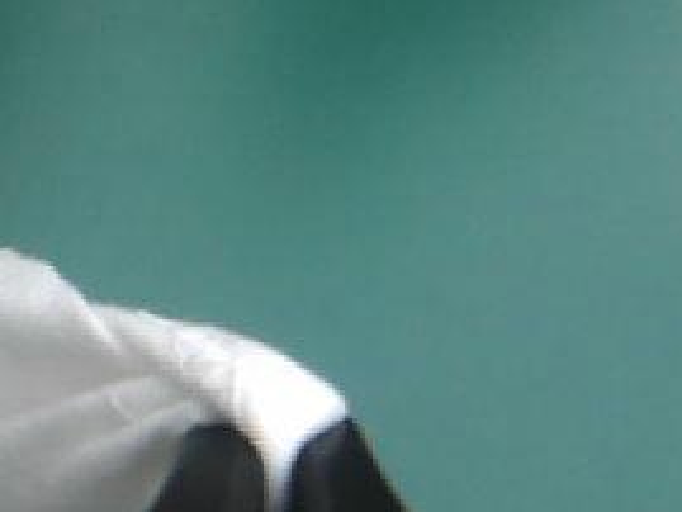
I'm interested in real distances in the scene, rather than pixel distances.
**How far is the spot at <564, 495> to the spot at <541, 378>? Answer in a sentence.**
My estimate is 5.0 centimetres.

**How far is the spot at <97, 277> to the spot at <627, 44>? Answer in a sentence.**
My estimate is 30.7 centimetres.

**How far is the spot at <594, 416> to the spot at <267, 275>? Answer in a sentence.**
My estimate is 15.4 centimetres.

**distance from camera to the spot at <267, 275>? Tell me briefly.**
Close to 54.3 centimetres.

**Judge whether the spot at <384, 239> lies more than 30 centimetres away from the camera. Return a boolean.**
true

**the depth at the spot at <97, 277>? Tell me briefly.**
Roughly 52.1 centimetres from the viewpoint.

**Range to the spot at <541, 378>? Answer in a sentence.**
The depth is 55.8 centimetres.

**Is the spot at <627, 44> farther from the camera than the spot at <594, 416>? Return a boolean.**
true

